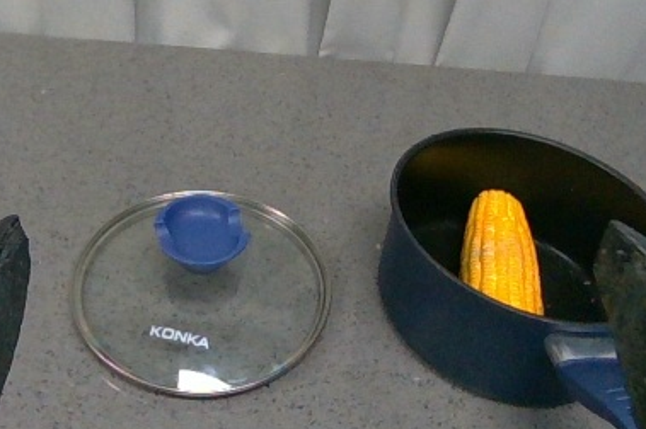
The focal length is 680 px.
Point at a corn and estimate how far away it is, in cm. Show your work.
Pixel: (496, 252)
Endpoints: (461, 259), (534, 249)
Span in pixels = sqrt((534 - 461)^2 + (259 - 249)^2) = 74 px
True span: about 4.6 cm
Depth = focal length * true span / span in pixels = 680 * 4.6 / 74 = 42.3 cm
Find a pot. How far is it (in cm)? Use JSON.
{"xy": [508, 354], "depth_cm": 36.6}
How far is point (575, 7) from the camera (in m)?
0.697
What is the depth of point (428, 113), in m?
0.654
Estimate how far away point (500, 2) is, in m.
0.684
